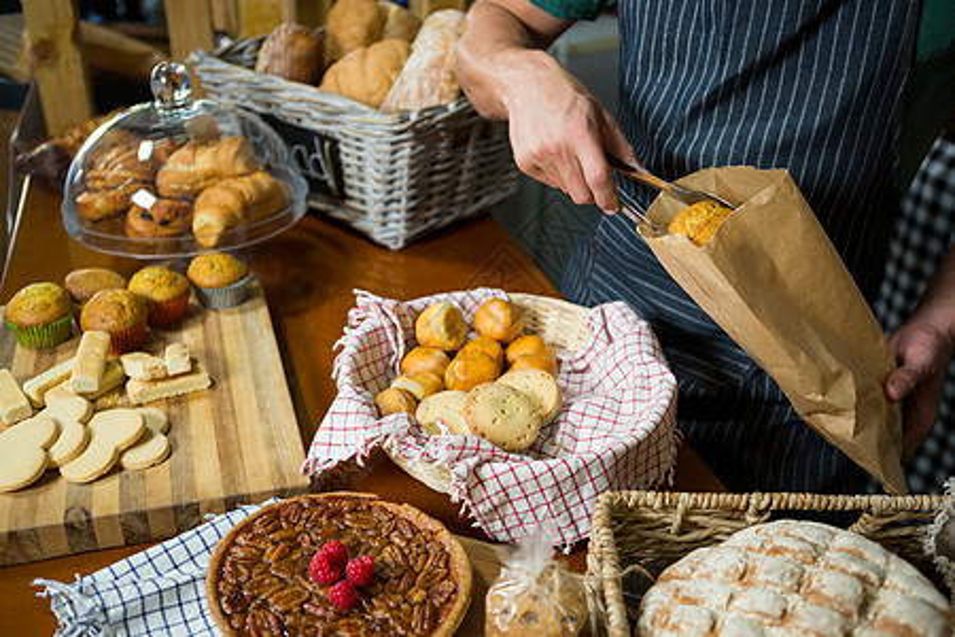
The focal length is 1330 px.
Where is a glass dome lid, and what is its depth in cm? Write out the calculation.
Pixel: (181, 177)
Edge pixels: (66, 185), (296, 170)
Size in the image = √((296 − 66)² + (185 − 170)²) = 230 px
Physical size ≈ 27.1 cm
Depth = focal length × physical size / size in the image = 1330 × 27.1 / 230 = 156.7 cm
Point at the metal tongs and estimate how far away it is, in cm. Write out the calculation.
Pixel: (661, 187)
Edge pixels: (608, 162), (735, 209)
Size in the image = √((735 − 608)² + (209 − 162)²) = 135 px
Physical size ≈ 12.6 cm
Depth = focal length × physical size / size in the image = 1330 × 12.6 / 135 = 124.1 cm
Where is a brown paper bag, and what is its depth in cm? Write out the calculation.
Pixel: (790, 311)
Edge pixels: (697, 175), (905, 489)
Size in the image = √((905 − 697)² + (489 − 175)²) = 377 px
Physical size ≈ 32.9 cm
Depth = focal length × physical size / size in the image = 1330 × 32.9 / 377 = 116.1 cm
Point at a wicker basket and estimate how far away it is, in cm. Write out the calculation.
Pixel: (372, 149)
Edge pixels: (189, 60), (499, 200)
Size in the image = √((499 − 189)² + (200 − 60)²) = 340 px
Physical size ≈ 42.5 cm
Depth = focal length × physical size / size in the image = 1330 × 42.5 / 340 = 166.2 cm
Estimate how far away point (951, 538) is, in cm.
106.8
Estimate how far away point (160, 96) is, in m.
1.571
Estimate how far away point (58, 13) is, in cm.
189.6
